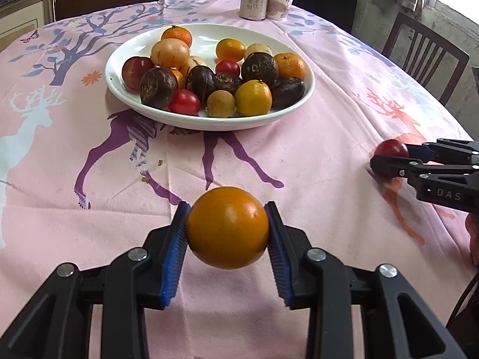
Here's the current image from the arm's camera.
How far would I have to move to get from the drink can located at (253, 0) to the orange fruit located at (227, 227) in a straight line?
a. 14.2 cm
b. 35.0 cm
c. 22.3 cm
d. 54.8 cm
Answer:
d.
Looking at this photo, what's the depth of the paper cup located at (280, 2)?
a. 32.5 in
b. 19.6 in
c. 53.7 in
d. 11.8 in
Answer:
b.
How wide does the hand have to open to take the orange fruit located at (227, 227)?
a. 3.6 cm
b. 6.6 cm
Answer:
a.
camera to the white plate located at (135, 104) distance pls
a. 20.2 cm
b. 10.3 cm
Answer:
a.
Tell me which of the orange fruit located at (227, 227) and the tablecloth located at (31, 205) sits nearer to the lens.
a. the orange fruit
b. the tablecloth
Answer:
a.
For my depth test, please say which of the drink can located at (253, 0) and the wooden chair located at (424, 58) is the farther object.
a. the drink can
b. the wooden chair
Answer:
b.
